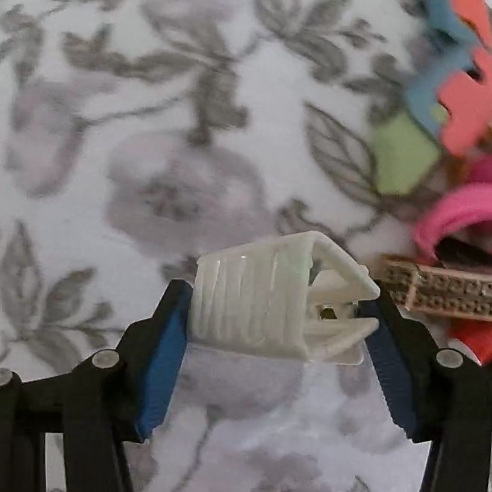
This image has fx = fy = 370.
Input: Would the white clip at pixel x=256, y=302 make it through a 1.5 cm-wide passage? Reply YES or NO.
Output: NO
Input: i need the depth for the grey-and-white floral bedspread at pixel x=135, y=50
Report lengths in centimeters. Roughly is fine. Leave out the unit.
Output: 17
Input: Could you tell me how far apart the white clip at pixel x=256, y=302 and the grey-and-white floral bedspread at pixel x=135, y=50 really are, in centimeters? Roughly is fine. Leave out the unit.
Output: 15
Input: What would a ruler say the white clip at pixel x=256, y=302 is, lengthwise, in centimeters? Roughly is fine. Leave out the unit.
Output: 5
